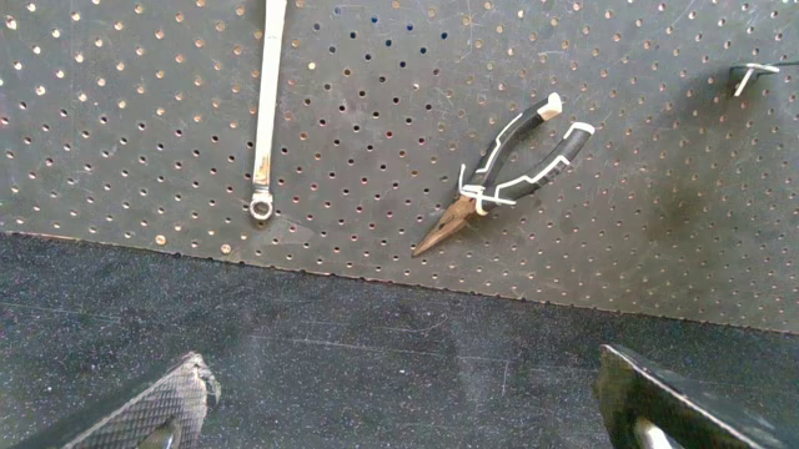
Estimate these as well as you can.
Quick one: in the hand's frame, is the hook at 754,67 up or down from the tool line, and how far?
A. 4 cm down
B. 4 cm up
B

Q: in the gripper's frame, how should the end effector translate to align with the wrench at 266,112?
A. 10 cm to the right / 2 cm up
B. 10 cm to the left / 2 cm up
B

Is the pliers at 473,193 leftward or rightward of the gripper?
A. left
B. right
B

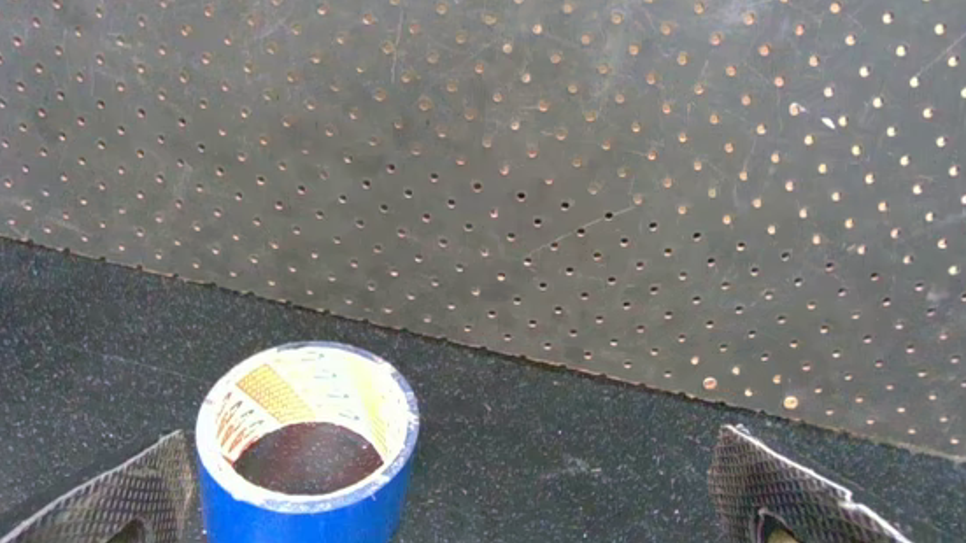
Quick one: in the hand's frame, is the tape at 307,456 up or down from the tool line, and how far?
A. 14 cm up
B. 14 cm down
B

Is the tape at 307,456 leftward or rightward of the gripper?
A. right
B. left
B

